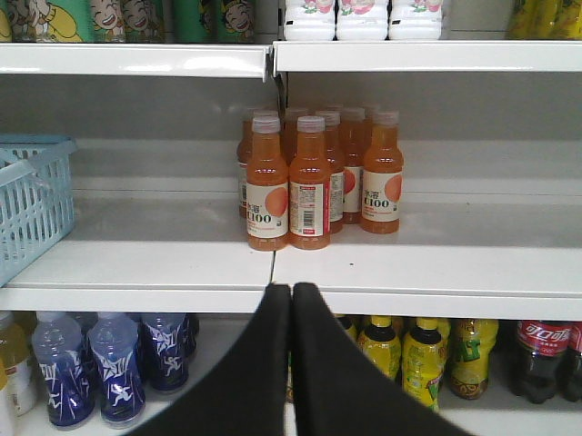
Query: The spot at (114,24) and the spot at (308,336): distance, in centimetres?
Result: 60.1 cm
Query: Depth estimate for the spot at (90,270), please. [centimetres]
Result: 62.4 cm
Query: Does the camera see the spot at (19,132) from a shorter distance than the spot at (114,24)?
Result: no
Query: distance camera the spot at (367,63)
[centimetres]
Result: 47.0 cm
